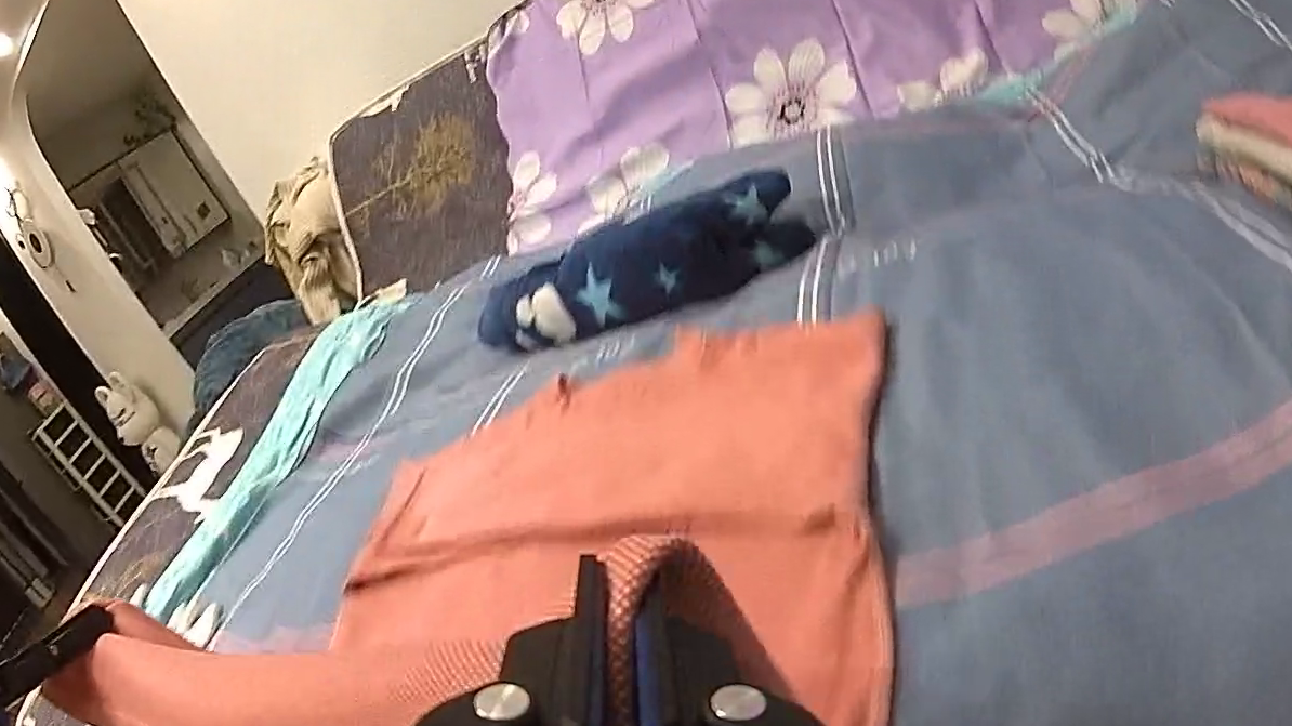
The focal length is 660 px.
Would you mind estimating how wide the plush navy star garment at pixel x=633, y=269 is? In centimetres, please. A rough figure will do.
9cm.
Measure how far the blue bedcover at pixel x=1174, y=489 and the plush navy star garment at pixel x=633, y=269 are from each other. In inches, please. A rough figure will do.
18in.
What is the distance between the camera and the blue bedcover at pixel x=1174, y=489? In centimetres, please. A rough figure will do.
20cm.
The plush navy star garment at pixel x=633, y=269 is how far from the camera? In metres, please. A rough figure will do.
0.58m.
